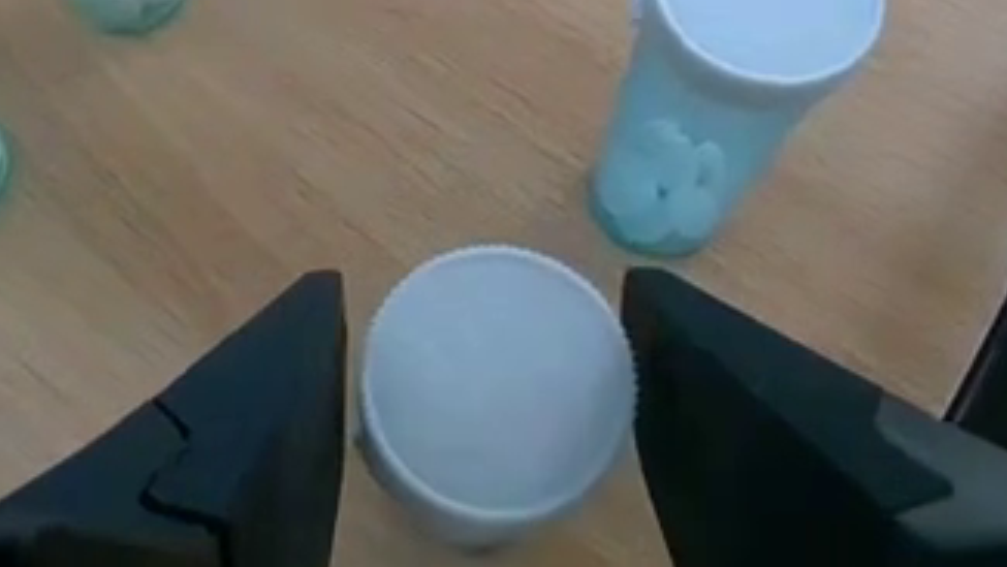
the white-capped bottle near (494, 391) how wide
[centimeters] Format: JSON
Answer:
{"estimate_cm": 2.5}
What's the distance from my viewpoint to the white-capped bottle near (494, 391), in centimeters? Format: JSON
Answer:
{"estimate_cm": 9.2}
